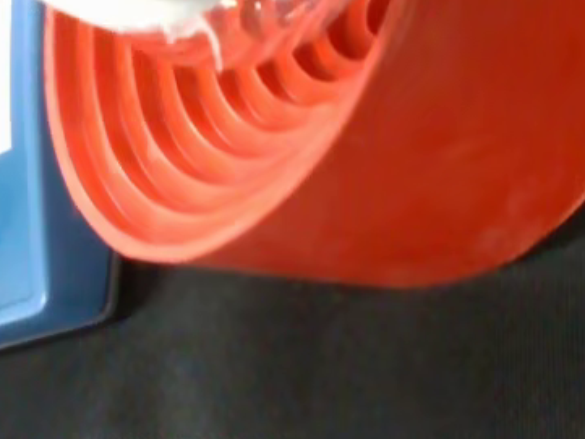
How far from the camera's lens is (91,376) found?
0.202 metres

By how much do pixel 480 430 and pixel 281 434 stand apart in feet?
0.119

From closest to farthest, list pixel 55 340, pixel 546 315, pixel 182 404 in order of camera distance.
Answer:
pixel 546 315 < pixel 182 404 < pixel 55 340

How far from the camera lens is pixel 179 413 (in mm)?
181

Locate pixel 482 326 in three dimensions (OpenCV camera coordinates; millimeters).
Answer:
(29, 16, 151)

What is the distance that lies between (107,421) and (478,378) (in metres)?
0.079

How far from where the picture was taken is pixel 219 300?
190mm

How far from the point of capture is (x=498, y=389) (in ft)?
0.473

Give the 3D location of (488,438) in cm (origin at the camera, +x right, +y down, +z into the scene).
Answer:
(2.8, 3.1, 14.1)

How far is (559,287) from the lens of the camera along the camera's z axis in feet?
0.481

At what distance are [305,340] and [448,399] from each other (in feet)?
0.104

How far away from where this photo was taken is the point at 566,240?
0.150 metres

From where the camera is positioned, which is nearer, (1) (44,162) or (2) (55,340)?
(1) (44,162)

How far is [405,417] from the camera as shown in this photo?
0.151 meters

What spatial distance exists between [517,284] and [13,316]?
0.316ft

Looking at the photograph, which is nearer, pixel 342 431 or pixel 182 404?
pixel 342 431

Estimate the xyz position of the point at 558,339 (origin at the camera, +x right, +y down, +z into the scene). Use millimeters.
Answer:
(38, 17, 143)

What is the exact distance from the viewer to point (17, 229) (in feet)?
0.632

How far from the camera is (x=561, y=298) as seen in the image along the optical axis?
146 mm

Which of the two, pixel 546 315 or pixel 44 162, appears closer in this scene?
pixel 546 315

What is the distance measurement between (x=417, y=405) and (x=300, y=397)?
2.3cm

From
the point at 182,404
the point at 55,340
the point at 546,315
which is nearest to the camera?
the point at 546,315

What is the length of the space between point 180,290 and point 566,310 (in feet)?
0.272
